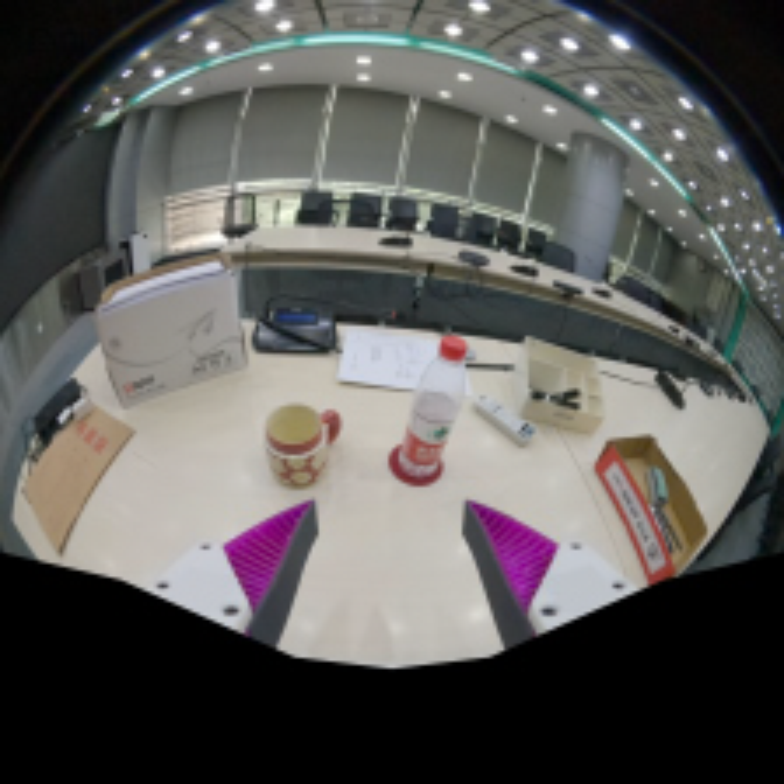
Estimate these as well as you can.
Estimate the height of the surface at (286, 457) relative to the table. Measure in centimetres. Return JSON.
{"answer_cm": 7.1}
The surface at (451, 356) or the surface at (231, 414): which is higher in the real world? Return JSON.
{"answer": "surface at (451, 356)"}
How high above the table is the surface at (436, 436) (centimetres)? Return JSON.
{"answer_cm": 10.2}
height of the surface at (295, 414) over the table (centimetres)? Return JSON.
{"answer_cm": 9.3}
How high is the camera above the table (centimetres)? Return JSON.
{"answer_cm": 38.5}
